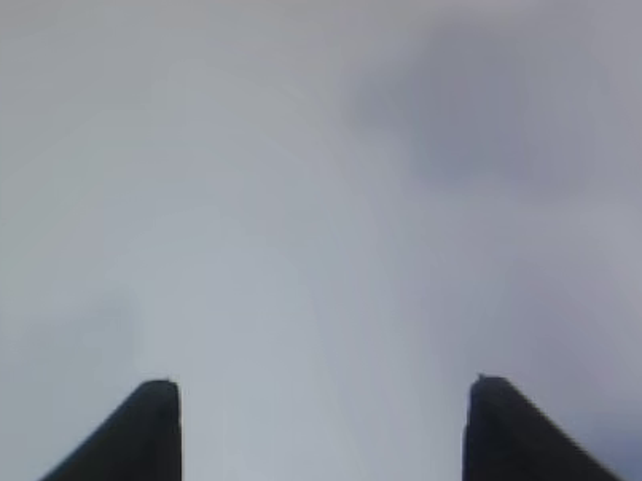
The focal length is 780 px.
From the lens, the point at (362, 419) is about 31.9cm away.
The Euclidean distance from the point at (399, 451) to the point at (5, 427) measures 16.5cm.
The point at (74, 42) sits 34.6cm from the camera.
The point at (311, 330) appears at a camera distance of 32.4cm.
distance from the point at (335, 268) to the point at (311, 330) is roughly 2.7cm
